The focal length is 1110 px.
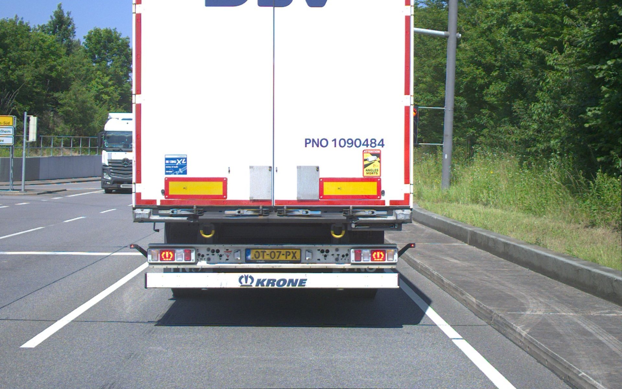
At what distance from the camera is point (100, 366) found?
8.53 meters

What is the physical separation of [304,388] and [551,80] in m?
22.6

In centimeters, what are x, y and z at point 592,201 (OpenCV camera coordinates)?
(476, 19, 1866)

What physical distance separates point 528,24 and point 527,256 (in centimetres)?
1664

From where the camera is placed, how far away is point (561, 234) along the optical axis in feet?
62.7

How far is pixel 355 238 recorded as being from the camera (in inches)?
489

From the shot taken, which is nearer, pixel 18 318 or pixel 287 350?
pixel 287 350

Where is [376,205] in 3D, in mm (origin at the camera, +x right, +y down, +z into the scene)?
(615, 131, 10036)

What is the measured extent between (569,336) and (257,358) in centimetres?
270

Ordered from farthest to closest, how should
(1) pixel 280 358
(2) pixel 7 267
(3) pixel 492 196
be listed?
1. (3) pixel 492 196
2. (2) pixel 7 267
3. (1) pixel 280 358

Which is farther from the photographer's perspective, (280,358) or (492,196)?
(492,196)

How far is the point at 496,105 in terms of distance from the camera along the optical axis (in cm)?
3864

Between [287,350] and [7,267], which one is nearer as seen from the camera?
[287,350]

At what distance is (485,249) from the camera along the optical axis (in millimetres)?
19998

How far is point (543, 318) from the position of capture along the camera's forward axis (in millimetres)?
10746

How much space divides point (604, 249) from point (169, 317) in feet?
24.7

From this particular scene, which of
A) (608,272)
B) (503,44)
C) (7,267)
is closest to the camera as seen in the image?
(608,272)

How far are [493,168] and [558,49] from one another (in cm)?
423

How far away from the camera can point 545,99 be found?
96.9ft

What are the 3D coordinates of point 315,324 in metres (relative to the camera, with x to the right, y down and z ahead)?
(0.06, 1.28, 10.72)

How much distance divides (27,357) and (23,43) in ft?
237

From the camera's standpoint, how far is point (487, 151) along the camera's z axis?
37.1 m

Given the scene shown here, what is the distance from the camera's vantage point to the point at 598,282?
499 inches
